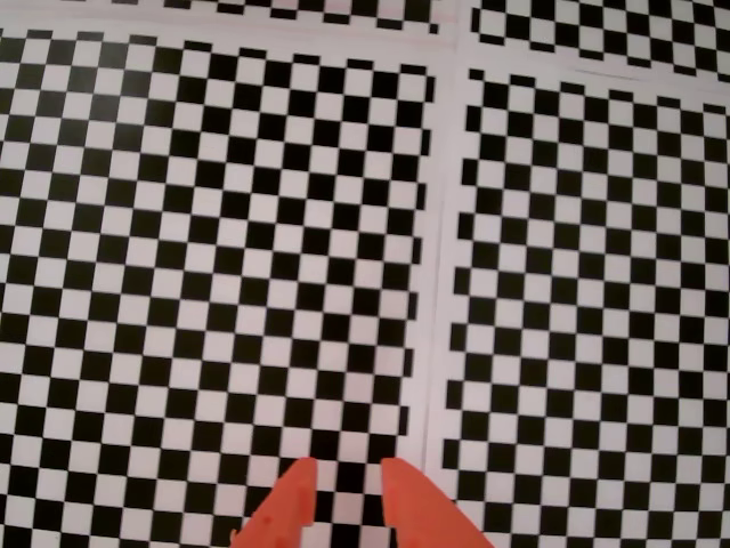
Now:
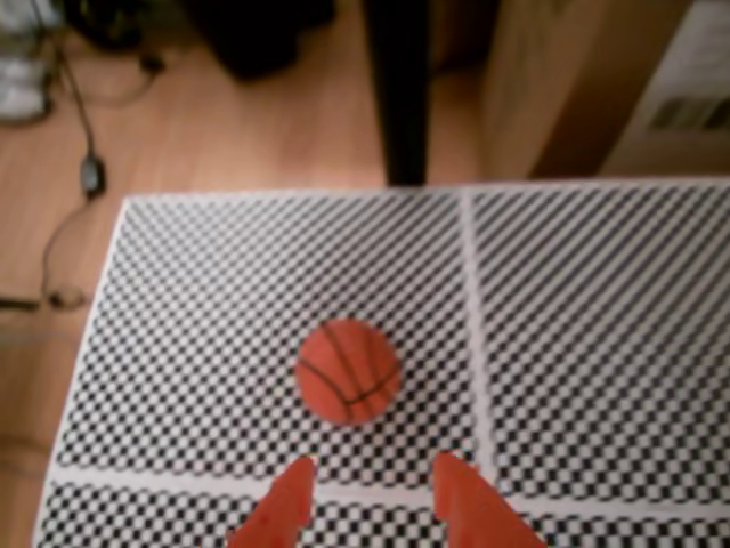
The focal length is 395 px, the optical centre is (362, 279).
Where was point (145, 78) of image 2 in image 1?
out of view
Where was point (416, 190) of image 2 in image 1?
out of view
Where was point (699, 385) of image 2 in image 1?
out of view
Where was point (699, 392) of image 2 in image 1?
out of view
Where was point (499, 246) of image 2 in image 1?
out of view
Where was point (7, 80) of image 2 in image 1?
out of view
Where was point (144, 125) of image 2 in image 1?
out of view
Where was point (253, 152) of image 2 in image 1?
out of view
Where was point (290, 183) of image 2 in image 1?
out of view
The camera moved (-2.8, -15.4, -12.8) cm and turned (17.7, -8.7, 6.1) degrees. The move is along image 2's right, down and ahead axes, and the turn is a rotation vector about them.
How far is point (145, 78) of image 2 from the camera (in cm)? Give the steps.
Match in image 1: out of view, so can't triangulate
Estimated depth ≈ 126.1 cm
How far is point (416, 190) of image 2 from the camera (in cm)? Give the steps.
Match in image 1: out of view, so can't triangulate
Estimated depth ≈ 28.7 cm
